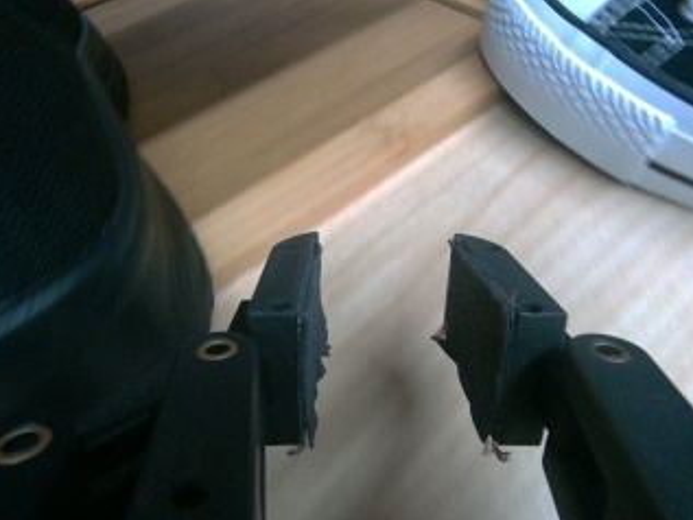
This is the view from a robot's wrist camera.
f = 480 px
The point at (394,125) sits 6.8 inches from the camera.
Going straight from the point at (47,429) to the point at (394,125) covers 5.7 inches.
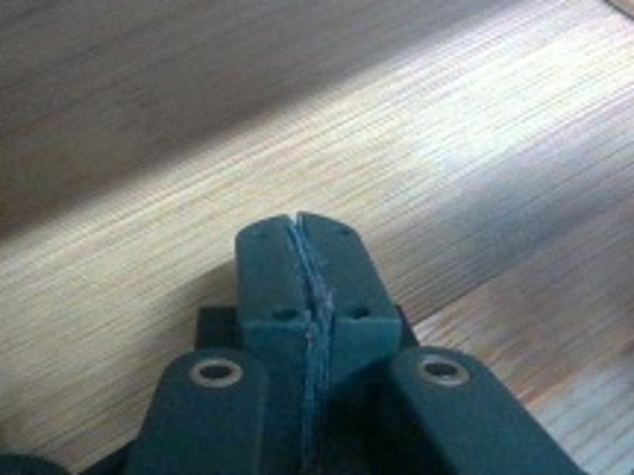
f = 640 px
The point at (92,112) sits 5.6 inches from the camera.
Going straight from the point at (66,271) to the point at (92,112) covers 1.7 inches.
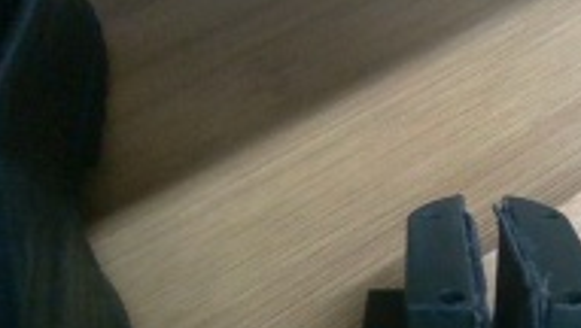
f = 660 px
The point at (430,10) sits 6.9 inches from the camera.
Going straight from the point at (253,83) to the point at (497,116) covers 2.4 inches.
